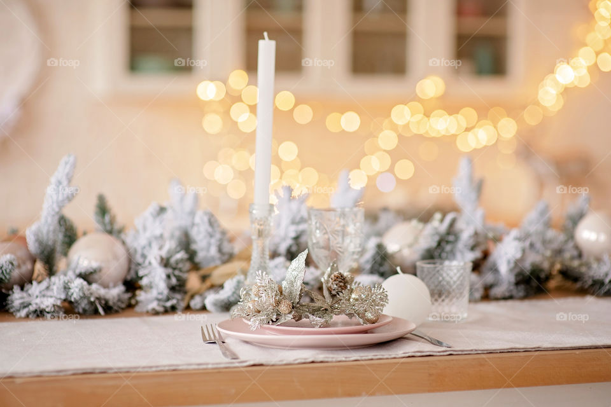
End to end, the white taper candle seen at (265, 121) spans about 0.26 m.
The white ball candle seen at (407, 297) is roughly 0.07 m across.
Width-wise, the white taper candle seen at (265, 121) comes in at 0.02 m.
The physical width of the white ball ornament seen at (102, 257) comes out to 0.10 m.
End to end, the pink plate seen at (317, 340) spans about 0.25 m.
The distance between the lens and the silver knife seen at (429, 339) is 1.22 m.
